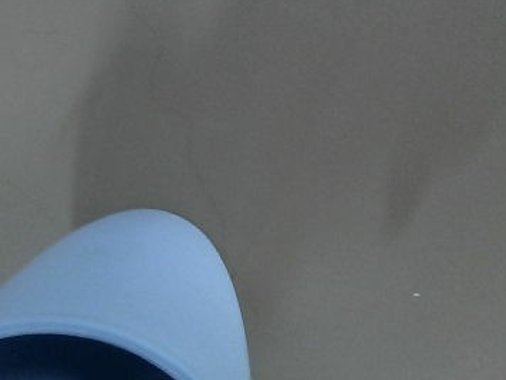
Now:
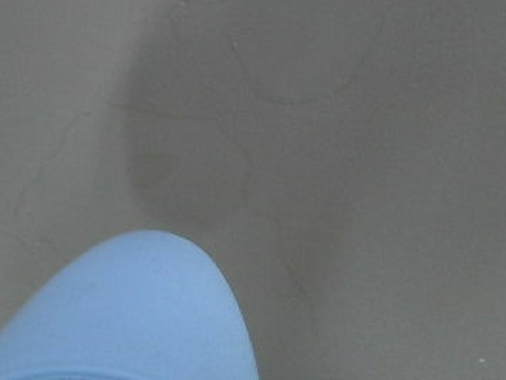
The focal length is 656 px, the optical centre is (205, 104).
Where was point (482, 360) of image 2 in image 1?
[420, 296]
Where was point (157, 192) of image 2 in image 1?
[44, 76]
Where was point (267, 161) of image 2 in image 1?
[181, 44]
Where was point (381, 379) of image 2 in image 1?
[300, 311]
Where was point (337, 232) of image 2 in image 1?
[261, 136]
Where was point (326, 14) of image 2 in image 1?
out of view
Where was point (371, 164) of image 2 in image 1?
[308, 55]
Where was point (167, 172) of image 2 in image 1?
[57, 51]
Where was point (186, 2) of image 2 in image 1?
out of view
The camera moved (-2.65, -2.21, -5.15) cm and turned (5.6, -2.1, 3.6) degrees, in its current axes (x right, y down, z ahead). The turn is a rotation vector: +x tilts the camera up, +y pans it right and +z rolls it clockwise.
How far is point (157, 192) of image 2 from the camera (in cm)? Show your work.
Same point in image 1: (44, 76)
Lens distortion: small
With the camera's turn undone = (44, 76) rotated by (-5.6, 2.1, -3.6) degrees = (70, 149)
Disparity in x = 70 - 157 = -87 px
Pixels from centre = 70 - 205 = -135 px
Depth = (focal length * move right - pixels from centre * move ahead) / disparity = (656 * (-2.65) - (-135) * (-5.15)) / (-87) = (-1738.4 - 695.25) / (-87) = -2433.65 / (-87) = 28.0 cm
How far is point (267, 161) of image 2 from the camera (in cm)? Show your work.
Same point in image 1: (181, 44)
Lens distortion: small
With the camera's turn undone = (181, 44) rotated by (-5.6, 2.1, -3.6) degrees = (203, 109)
Disparity in x = 203 - 267 = -64 px
Pixels from centre = 203 - 205 = -2 px
Depth = (focal length * move right - pixels from centre * move ahead) / disparity = (656 * (-2.65) - (-2) * (-5.15)) / (-64) = (-1738.4 - 10.3) / (-64) = -1748.7 / (-64) = 27.3 cm
